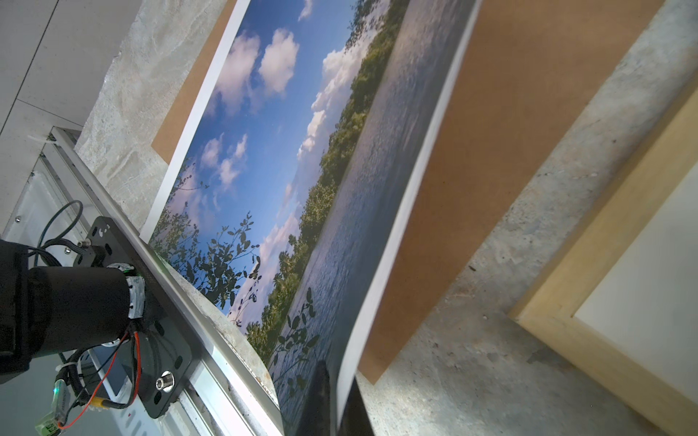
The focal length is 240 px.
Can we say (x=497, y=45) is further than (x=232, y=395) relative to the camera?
No

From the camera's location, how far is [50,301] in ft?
0.577

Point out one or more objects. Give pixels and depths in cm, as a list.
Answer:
- board [510, 113]: 14.0 cm

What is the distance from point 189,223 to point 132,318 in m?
0.089

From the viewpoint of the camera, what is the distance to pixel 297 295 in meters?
0.158

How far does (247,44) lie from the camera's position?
220 mm

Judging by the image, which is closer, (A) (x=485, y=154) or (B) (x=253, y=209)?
(A) (x=485, y=154)

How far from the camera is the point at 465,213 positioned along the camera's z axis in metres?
0.143

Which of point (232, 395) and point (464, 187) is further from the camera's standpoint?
point (232, 395)

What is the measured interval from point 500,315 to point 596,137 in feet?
0.322

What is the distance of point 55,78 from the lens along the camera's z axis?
34.0cm

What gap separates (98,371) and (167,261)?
0.111 metres

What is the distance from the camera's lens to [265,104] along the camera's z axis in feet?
0.658

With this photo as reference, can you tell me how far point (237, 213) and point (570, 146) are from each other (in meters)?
0.217

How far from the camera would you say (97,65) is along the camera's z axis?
35.7cm

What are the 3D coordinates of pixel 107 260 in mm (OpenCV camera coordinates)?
(-233, 23, 248)

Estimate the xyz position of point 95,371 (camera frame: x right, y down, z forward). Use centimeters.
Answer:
(-22.8, 11.9, 22.9)

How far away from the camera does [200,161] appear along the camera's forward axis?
22.7cm
